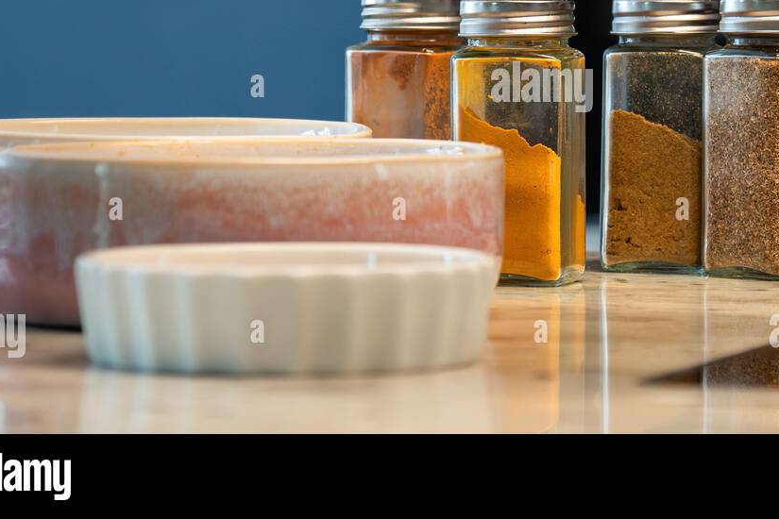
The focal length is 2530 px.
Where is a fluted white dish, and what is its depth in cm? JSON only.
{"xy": [284, 305], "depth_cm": 71.7}
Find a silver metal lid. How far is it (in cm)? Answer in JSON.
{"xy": [517, 18], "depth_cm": 94.7}
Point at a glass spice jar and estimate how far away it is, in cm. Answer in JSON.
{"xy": [529, 126], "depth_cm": 94.0}
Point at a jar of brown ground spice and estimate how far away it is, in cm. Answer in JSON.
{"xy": [775, 142], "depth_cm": 94.9}
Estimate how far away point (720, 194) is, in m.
0.958
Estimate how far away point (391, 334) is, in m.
0.727
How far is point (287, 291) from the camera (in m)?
0.715
